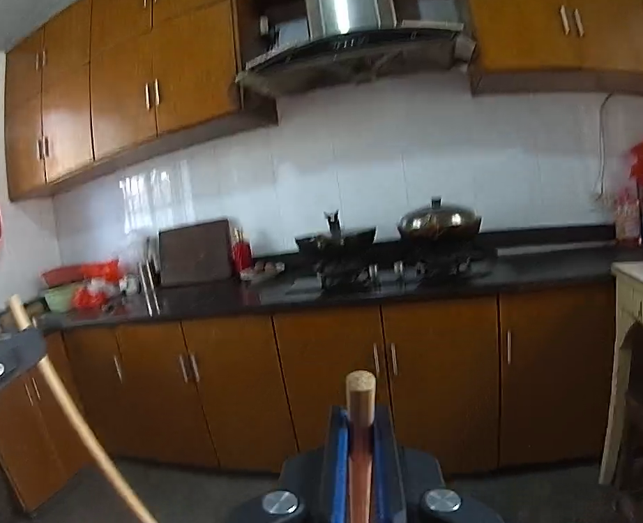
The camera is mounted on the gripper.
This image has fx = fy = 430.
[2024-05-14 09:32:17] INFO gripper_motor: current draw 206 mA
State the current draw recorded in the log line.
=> 206 mA
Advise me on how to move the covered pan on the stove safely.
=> Check whether it is hot first, then keep it level so the lid doesn't slide off.
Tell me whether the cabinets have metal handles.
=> Yes, they do.
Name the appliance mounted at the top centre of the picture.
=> It is a range hood.
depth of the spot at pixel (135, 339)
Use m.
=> 1.59 metres.
